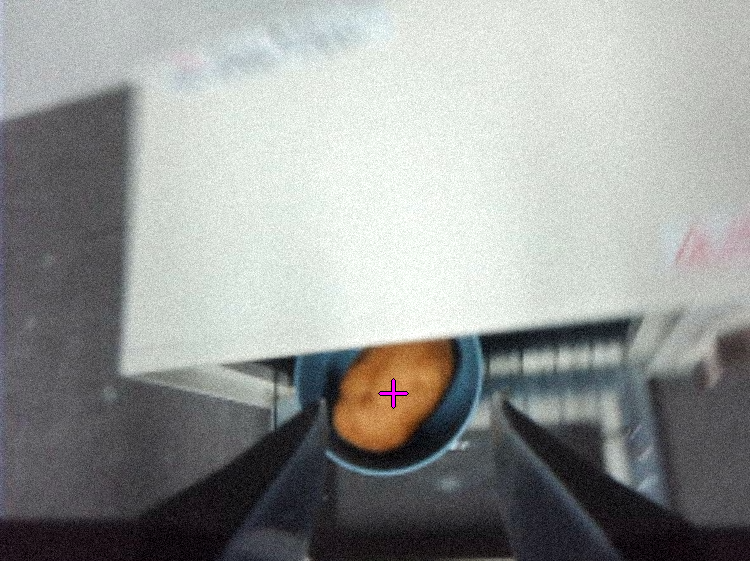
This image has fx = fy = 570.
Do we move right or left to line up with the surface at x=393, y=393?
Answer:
Left
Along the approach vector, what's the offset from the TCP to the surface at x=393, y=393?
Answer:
7.3 in
